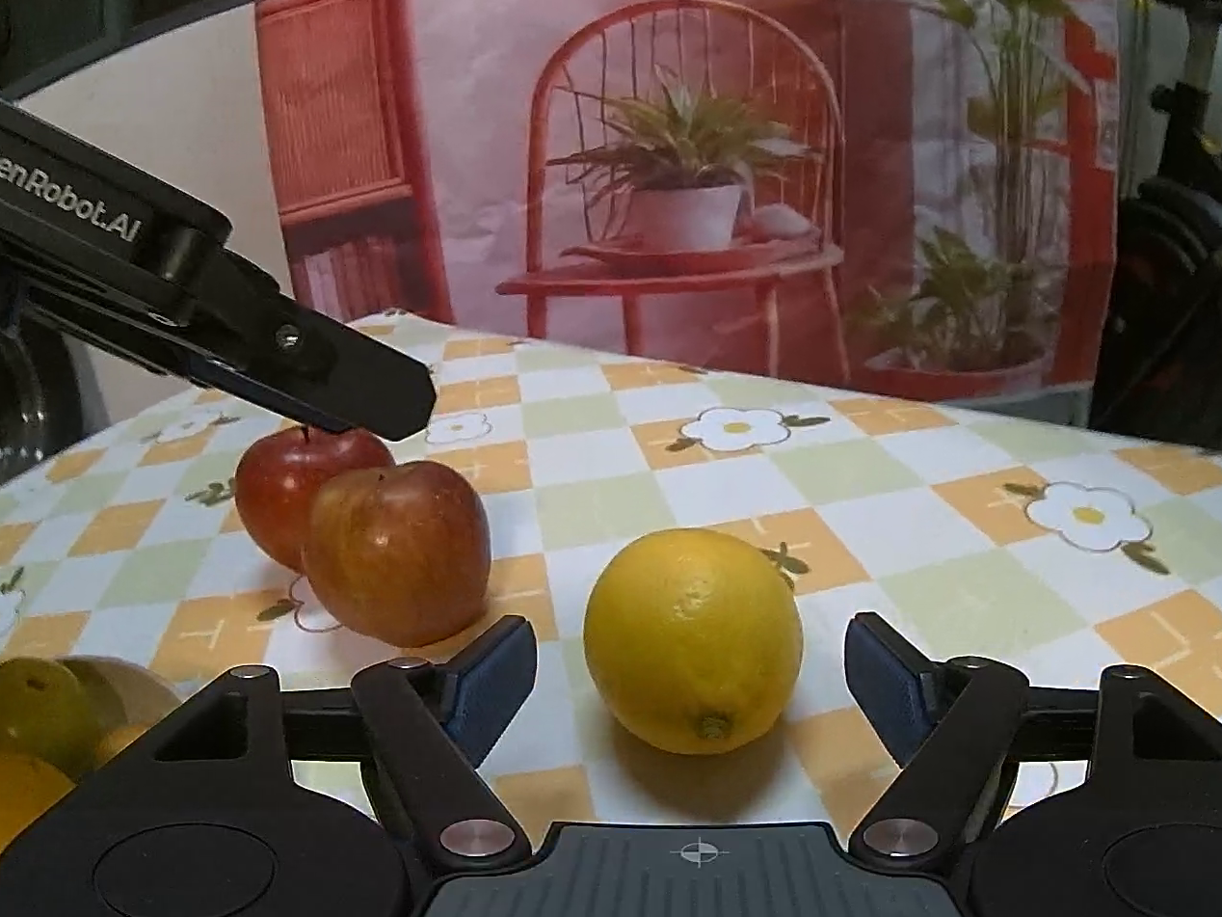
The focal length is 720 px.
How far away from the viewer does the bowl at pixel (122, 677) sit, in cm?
~17 cm
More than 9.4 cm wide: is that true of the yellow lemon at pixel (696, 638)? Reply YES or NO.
NO
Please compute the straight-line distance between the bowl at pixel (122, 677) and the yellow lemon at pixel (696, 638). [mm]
~188 mm
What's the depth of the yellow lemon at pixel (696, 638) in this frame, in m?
~0.16 m
